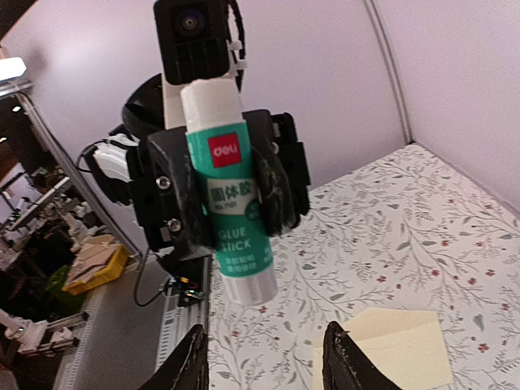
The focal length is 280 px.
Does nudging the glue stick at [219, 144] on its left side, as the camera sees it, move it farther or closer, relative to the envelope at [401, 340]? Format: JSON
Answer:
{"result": "closer"}
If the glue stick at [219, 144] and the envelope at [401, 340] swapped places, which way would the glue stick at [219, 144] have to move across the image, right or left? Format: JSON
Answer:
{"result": "right"}
